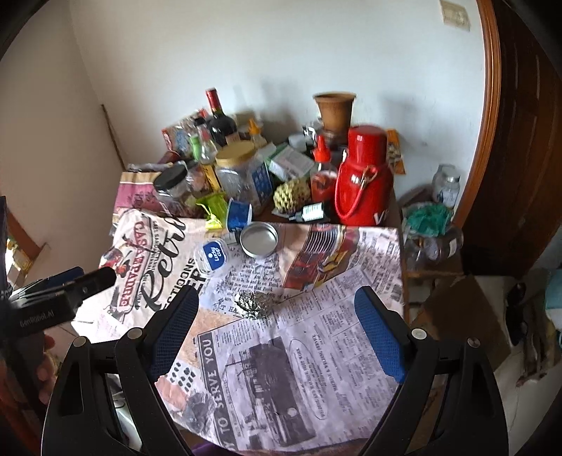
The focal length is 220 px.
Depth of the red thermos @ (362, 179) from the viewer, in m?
0.304 m.

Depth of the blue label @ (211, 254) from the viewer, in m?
0.411 m.

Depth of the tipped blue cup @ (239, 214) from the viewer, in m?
0.439 m.

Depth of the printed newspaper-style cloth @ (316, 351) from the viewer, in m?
0.277 m.

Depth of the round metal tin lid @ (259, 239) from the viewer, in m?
0.431 m.

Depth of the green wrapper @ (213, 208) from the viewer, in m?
0.461 m.

